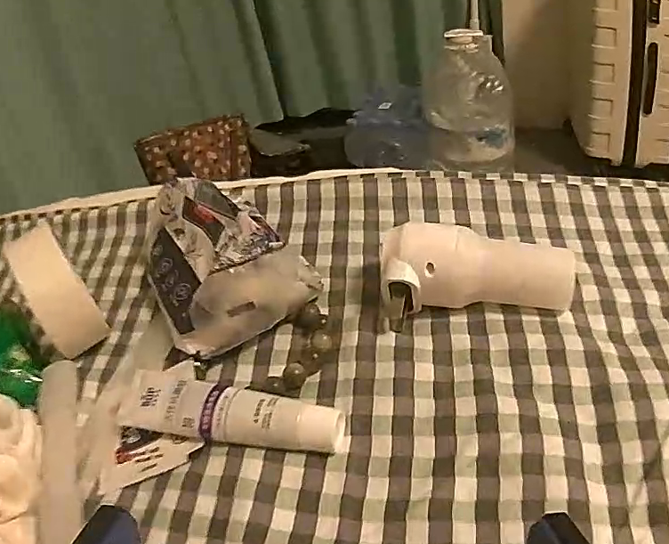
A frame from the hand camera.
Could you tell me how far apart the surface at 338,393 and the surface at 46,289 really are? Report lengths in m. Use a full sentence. In the real scene, the surface at 338,393 and the surface at 46,289 are separated by 0.162 metres, point to point.
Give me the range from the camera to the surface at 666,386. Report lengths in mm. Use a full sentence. The depth of the surface at 666,386 is 218 millimetres.
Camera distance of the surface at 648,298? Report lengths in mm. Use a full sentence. The surface at 648,298 lies at roughly 265 millimetres from the camera.
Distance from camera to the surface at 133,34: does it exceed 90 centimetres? Yes.
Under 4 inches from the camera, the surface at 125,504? No.
